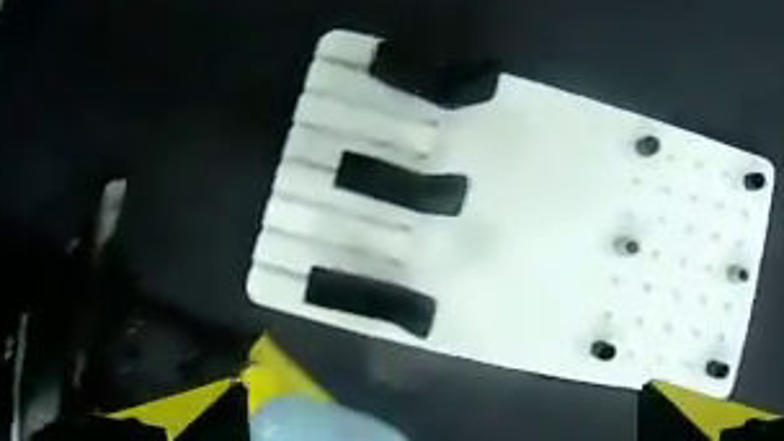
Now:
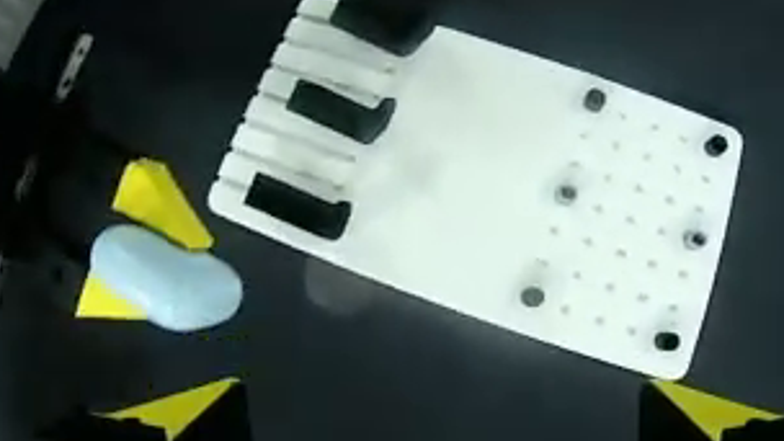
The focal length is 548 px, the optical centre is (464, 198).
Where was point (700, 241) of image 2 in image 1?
[744, 275]
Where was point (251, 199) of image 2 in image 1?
[314, 294]
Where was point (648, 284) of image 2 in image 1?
[700, 320]
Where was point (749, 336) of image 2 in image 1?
[779, 353]
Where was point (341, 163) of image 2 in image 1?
[395, 235]
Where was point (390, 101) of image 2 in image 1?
[461, 175]
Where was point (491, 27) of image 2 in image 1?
[535, 65]
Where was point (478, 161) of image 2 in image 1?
[540, 220]
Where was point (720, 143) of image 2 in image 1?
[758, 178]
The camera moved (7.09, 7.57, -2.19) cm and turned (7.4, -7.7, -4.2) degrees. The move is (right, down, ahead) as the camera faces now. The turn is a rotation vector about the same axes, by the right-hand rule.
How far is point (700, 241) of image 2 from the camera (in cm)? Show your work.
In image 1: (744, 275)
Lens distortion: too large to triangulate
Estimated depth ≈ 29.0 cm
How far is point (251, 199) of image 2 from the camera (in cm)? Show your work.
In image 1: (314, 294)
Lens distortion: too large to triangulate
Estimated depth ≈ 28.1 cm
